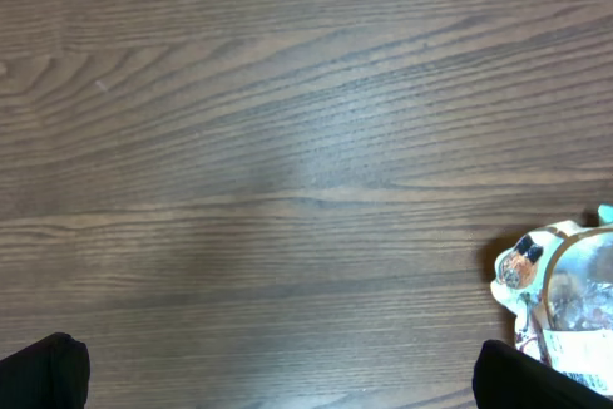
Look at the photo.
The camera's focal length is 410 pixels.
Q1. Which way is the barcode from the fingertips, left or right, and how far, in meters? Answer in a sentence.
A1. The left/right gap between the gripper fingers and the barcode measures 0.220 m to the right.

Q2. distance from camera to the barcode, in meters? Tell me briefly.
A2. The barcode is at a depth of 0.278 m.

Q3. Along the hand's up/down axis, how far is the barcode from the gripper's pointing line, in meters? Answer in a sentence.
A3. The gripper's vertical error to the barcode, expressed in its own frame, is 0.152 m down.

